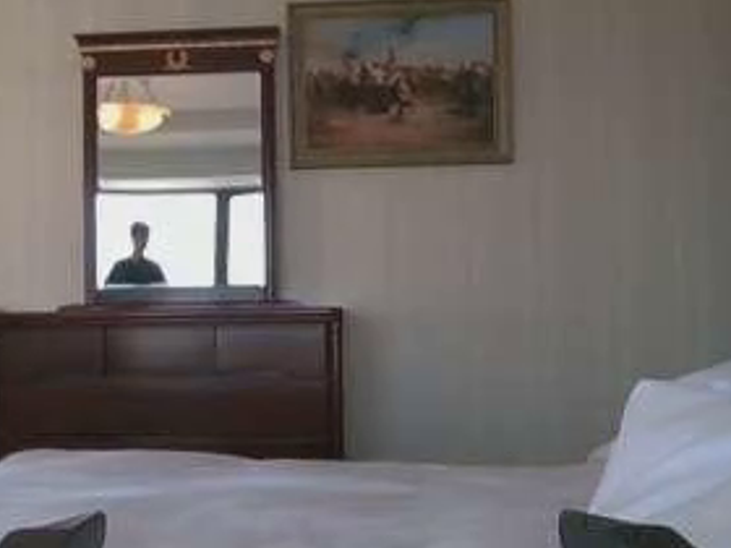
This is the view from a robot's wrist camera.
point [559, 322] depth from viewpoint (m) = 3.69
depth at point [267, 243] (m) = 3.64
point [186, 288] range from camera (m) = 3.64
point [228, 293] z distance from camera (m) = 3.62
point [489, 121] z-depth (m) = 3.71
